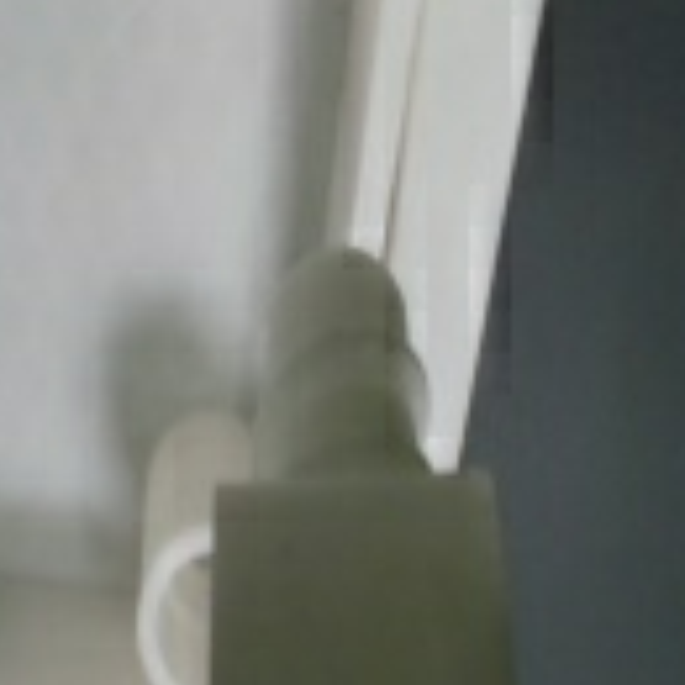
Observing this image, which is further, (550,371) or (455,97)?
(550,371)

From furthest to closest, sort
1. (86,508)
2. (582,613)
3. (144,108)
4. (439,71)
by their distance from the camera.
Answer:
(582,613)
(86,508)
(144,108)
(439,71)

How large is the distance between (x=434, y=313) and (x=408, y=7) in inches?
1.37

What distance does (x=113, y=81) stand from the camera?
0.567 ft

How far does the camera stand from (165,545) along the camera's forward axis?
0.581 ft

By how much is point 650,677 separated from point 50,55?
191 mm

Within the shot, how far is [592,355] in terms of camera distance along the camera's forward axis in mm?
210

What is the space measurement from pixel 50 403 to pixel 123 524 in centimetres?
2.6

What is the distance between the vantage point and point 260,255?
18.9cm

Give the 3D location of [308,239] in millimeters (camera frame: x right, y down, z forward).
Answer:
(-8, -13, 189)

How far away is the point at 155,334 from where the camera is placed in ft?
0.628

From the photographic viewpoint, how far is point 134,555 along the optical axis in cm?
20.9

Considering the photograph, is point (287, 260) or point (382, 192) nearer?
point (382, 192)

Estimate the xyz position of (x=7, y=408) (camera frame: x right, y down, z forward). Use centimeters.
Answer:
(-7.8, 0.9, 19.2)

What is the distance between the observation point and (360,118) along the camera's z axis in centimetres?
15.9

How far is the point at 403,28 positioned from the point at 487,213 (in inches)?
1.03

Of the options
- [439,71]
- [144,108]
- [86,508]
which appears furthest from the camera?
[86,508]

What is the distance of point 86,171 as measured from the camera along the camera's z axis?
0.178 metres

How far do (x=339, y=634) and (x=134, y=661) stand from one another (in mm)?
135

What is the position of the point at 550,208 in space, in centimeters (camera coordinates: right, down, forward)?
(4.8, -1.7, 19.6)

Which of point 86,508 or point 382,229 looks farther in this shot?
point 86,508

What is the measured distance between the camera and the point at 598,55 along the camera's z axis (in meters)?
0.186

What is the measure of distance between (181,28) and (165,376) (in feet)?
0.157
